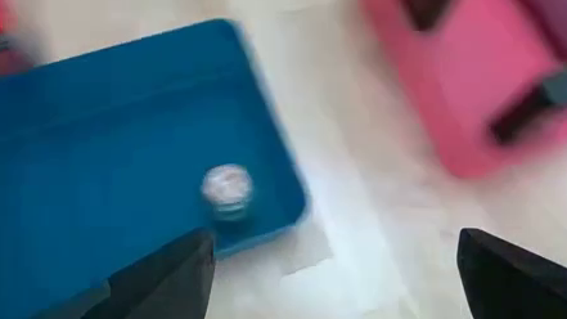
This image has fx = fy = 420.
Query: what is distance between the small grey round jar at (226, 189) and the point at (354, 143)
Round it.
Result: I'd say 6 inches.
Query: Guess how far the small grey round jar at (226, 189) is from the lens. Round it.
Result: The small grey round jar at (226, 189) sits about 12 inches away.
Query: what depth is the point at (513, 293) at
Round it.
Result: Roughly 3 inches.
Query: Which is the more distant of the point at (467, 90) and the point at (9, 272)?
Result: It would be the point at (467, 90).
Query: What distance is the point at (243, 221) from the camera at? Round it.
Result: The depth is 14 inches.
